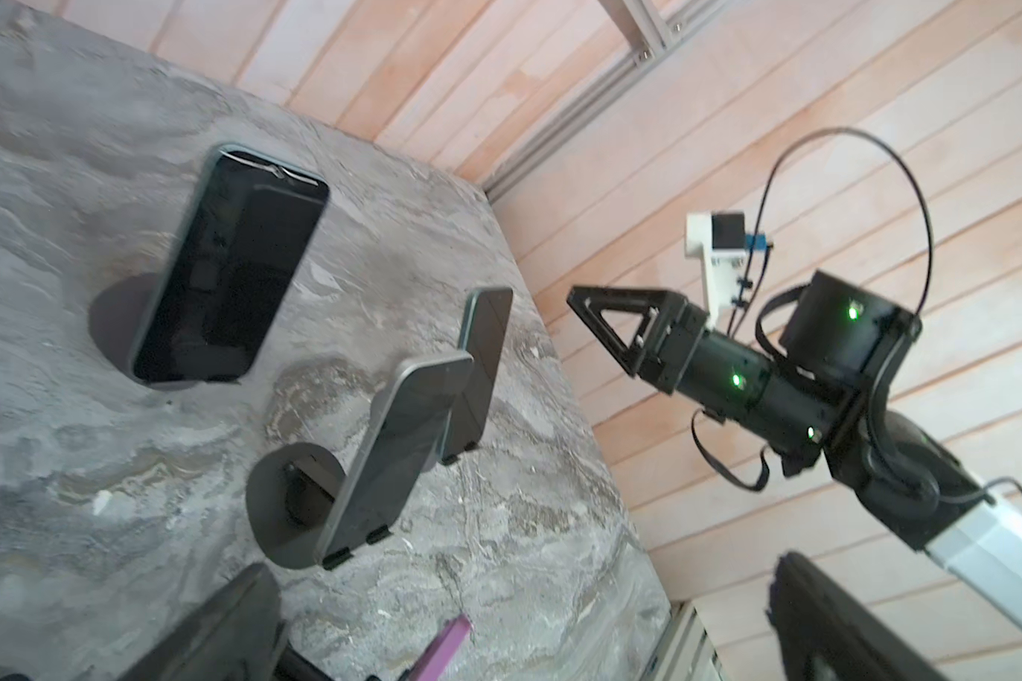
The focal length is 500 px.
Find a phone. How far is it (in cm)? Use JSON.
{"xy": [257, 205], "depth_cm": 27.6}
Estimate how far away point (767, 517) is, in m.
0.703
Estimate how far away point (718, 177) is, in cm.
74.7
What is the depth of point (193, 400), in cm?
33.7
